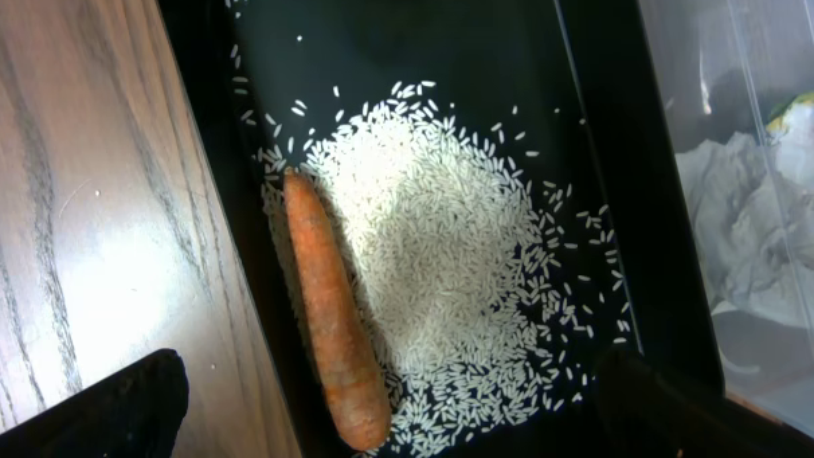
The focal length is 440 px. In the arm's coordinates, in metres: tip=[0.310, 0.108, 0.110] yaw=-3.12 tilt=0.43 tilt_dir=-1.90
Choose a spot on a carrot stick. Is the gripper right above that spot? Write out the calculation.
Carrot stick: at (349, 371)
Spot straight below the gripper: (350, 280)
Gap right in the image ≈ -0.002 m
Gap up in the image ≈ -0.037 m
Image right, in the arm's axes = (cos(yaw), sin(yaw)) = (cos(-3.12), sin(-3.12)) = (-1.000, -0.022)
Image up, in the arm's axes = (-sin(yaw), cos(yaw)) = (0.022, -1.000)
Move = gap right × image right + gap up × image up = -0.002 × (-1.000, -0.022) + (-0.037) × (0.022, -1.000) = (0.001, 0.037) m
Goal = tip + move = (0.310, 0.108) + (0.001, 0.037) = (0.311, 0.145) m
Distance to move = √(0.001² + 0.037²) = 0.037 m
Lined up (within 0.02 m)? 0.037 ≥ 0.02, so no
